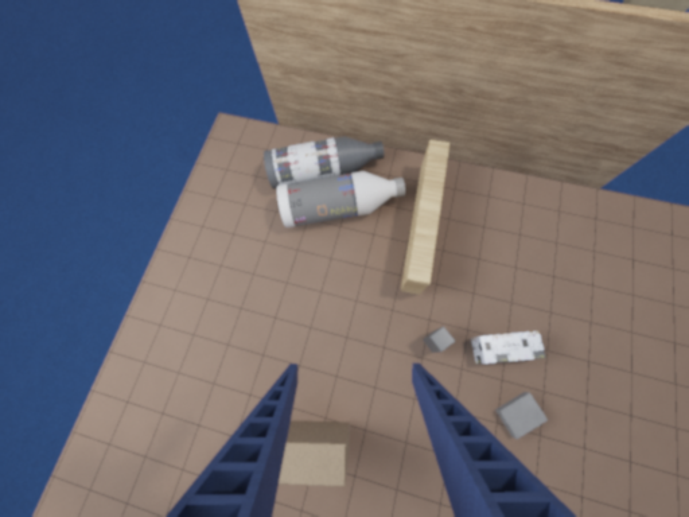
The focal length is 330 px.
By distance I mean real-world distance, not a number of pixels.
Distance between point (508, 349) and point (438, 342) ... 101 millimeters
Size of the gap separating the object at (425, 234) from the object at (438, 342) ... 58 millimeters
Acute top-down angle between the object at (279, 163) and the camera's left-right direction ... 10 degrees
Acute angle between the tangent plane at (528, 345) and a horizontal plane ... 0 degrees
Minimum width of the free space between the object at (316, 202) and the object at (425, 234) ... 22 millimeters
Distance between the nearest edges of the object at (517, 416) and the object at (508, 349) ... 44 millimeters
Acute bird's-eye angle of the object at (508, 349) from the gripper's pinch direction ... 5 degrees
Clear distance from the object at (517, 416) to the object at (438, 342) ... 109 millimeters
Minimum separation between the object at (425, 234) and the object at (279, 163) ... 67 millimeters
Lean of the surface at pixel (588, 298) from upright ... 90 degrees
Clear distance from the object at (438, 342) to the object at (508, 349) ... 40 millimeters
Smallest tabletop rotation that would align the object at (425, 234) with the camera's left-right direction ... 78 degrees
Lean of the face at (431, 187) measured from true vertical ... 89 degrees
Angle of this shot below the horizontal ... 72 degrees
